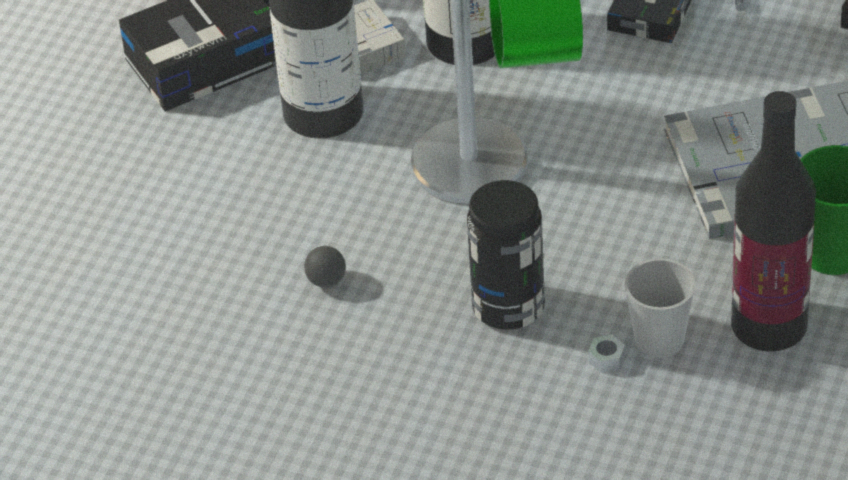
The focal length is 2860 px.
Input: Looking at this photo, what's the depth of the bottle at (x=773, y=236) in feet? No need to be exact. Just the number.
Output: 9
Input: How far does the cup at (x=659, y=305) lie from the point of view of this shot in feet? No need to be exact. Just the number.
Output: 9
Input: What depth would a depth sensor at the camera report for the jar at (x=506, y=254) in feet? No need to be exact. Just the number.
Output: 9
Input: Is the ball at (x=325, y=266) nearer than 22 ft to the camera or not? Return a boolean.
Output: true
